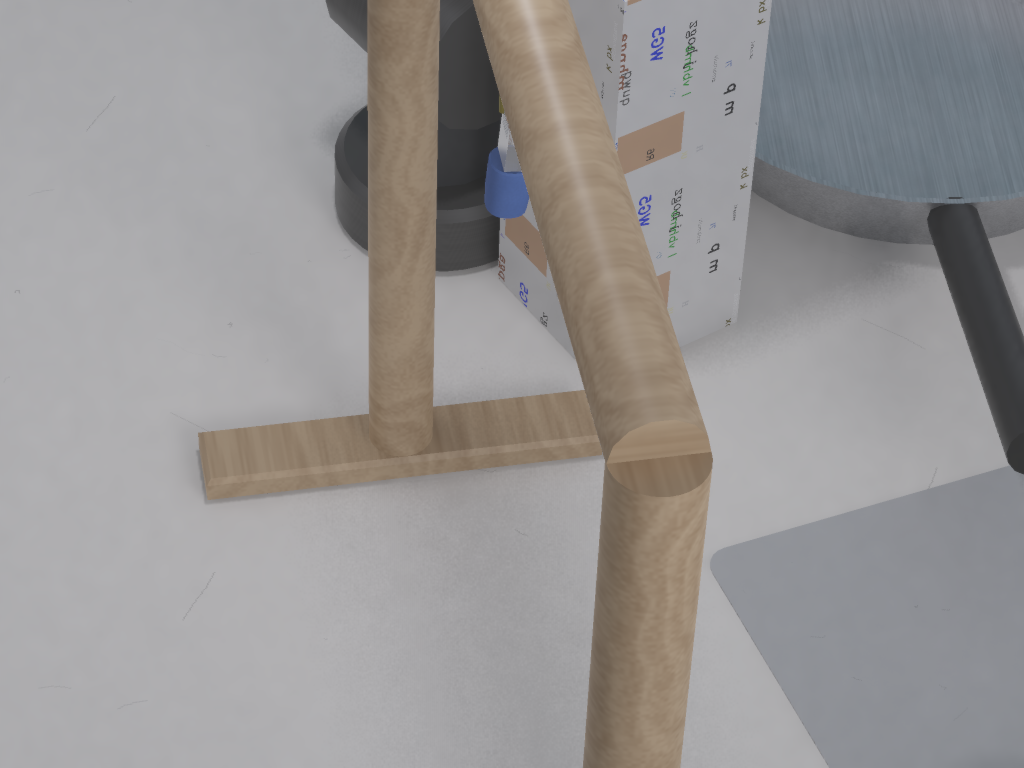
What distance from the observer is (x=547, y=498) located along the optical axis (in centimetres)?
126.1

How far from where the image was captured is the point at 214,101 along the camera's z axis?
1.431 m

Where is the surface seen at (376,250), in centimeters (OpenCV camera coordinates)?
(-5.1, -5.0, 118.7)

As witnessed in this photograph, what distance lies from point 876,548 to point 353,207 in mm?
274

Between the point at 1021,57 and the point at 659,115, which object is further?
the point at 1021,57

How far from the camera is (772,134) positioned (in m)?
1.420

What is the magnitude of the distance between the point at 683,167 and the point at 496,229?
12.0 centimetres

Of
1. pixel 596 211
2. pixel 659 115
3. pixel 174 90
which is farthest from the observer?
pixel 174 90

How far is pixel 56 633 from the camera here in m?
1.203

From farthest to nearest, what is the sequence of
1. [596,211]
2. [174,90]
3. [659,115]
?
[174,90] → [659,115] → [596,211]

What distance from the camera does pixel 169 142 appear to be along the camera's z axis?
4.626 ft

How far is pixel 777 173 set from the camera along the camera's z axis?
1.348 metres

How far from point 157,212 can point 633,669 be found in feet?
2.092

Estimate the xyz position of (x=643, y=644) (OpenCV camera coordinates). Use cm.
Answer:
(3.2, 6.4, 77.7)

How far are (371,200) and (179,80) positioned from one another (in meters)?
0.295

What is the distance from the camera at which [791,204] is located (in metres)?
1.375

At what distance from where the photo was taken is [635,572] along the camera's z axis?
75.9 centimetres

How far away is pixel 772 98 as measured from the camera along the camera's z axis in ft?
4.718

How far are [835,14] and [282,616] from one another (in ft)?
1.468

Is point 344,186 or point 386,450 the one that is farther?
point 344,186

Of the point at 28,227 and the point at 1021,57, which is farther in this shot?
the point at 1021,57

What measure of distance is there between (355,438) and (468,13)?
17.6cm

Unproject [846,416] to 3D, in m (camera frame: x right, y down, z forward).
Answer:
(0.138, 0.013, 1.299)
